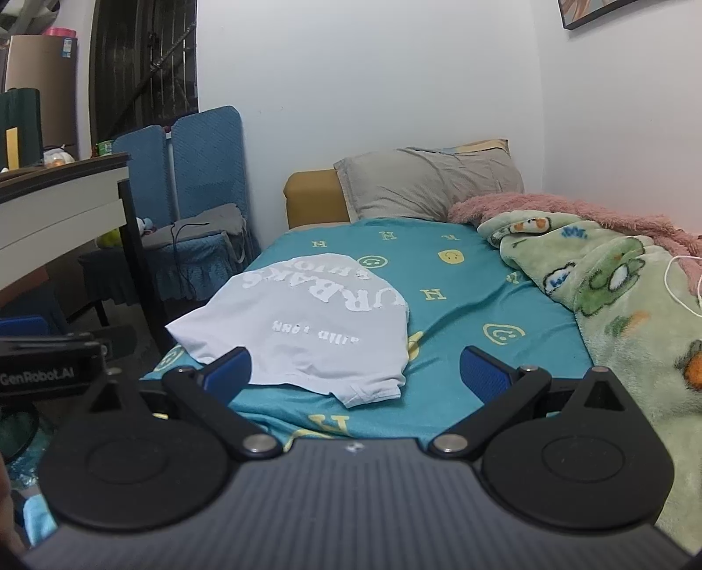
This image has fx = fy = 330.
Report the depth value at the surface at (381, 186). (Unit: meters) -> 1.078 m.
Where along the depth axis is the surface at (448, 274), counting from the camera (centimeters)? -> 69.3 cm.
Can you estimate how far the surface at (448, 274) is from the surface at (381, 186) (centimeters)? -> 50.0 cm.
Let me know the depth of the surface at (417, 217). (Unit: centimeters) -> 105.4 cm.
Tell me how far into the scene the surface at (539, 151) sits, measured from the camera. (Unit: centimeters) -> 117.6 cm.
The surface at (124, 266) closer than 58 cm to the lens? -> No.
